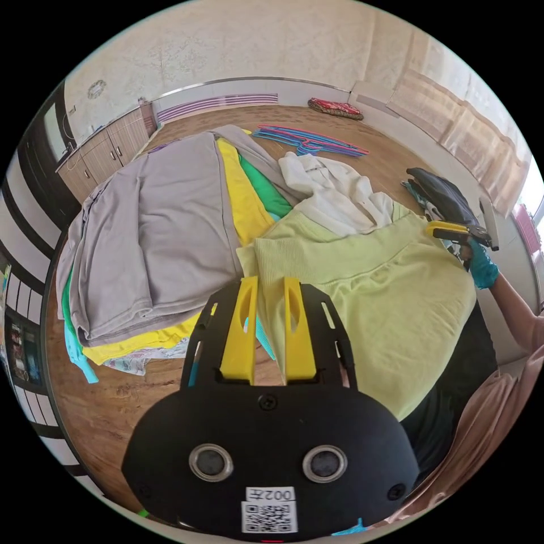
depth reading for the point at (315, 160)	0.449 metres
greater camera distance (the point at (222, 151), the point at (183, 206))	The point at (222, 151)
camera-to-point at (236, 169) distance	0.350 metres
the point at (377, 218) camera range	0.356 metres
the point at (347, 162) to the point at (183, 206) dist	0.680 metres
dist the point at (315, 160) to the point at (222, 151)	0.304 metres
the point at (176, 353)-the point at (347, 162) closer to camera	The point at (176, 353)
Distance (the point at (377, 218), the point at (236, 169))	0.389 metres
